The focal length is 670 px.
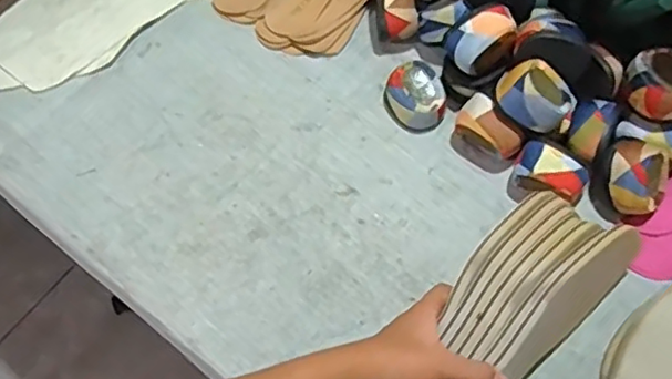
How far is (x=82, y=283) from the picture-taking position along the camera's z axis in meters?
1.371

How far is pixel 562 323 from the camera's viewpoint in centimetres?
53.0

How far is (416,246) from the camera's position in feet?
1.965

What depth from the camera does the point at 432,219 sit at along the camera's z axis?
60.6 centimetres

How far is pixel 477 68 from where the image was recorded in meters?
0.612

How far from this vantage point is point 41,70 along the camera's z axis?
67.4 centimetres

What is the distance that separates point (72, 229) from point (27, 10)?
26.9 cm

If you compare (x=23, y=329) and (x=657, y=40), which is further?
(x=23, y=329)

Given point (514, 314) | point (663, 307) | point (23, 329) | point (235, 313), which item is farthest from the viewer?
point (23, 329)

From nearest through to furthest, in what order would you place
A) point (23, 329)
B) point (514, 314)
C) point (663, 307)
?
1. point (663, 307)
2. point (514, 314)
3. point (23, 329)

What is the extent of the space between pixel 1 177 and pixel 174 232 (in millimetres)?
175

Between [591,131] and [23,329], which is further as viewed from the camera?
[23,329]

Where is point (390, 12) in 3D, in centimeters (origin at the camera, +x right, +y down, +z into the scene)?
(5.2, -16.9, 64.6)

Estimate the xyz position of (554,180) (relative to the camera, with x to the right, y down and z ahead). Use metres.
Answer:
(0.185, -0.008, 0.571)

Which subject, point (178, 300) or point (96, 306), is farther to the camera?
point (96, 306)

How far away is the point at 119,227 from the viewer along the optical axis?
611mm

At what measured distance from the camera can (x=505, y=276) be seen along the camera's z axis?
0.497 metres

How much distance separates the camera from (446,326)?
50.1 centimetres

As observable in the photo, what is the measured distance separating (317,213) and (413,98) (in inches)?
5.46

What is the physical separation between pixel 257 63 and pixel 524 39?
0.853 feet

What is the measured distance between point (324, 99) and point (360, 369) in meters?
0.293

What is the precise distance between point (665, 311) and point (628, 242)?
3.54 inches

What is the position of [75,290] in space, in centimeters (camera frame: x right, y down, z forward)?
(-52.8, 20.6, 136.3)
